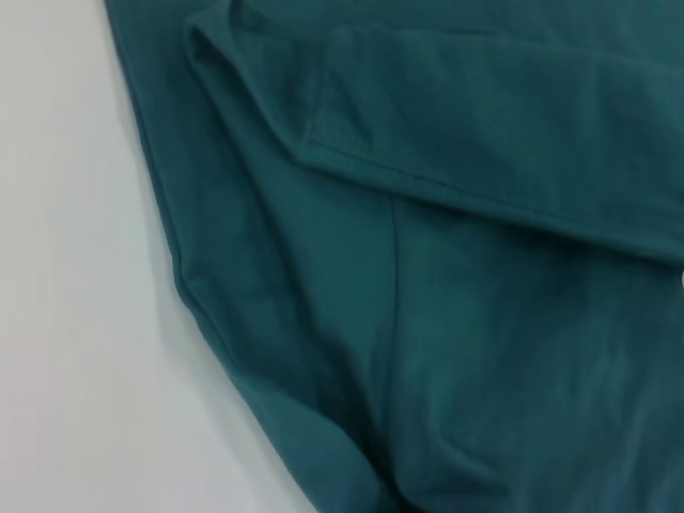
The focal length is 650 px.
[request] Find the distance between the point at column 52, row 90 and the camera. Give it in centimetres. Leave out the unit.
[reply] 21.7
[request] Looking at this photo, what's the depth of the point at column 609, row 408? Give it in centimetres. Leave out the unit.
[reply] 23.2
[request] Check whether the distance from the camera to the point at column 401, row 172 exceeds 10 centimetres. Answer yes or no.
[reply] yes
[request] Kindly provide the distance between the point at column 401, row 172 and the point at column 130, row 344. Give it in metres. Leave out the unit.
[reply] 0.111
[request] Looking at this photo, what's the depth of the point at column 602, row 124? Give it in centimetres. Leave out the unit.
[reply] 28.1
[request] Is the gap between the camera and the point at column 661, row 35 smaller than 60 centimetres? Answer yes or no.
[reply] yes
